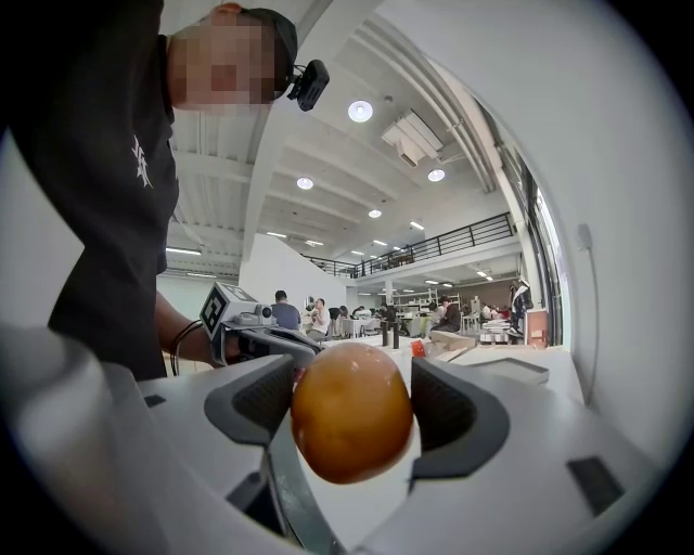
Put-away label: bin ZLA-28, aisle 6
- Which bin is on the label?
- ZLA-28
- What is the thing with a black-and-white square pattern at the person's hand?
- It is a hand-held device with a printed marker on it.
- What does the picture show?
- A gripper holds a round orange-brown object while a person in a dark shirt stands beside it in a large white workspace with people seated in the background.
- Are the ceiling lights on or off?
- The ceiling lights are on.
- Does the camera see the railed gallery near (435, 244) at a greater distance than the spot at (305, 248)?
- No.
